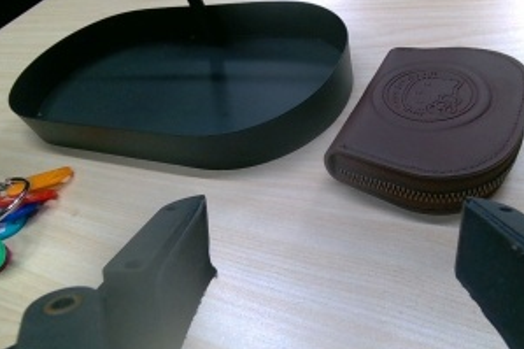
Would shoving the brown zip pouch leftward bring it closer to the middle of the picture?
Answer: yes
Which way should the brown zip pouch slide to get farther from the centre of the photo, right or left?
Answer: right
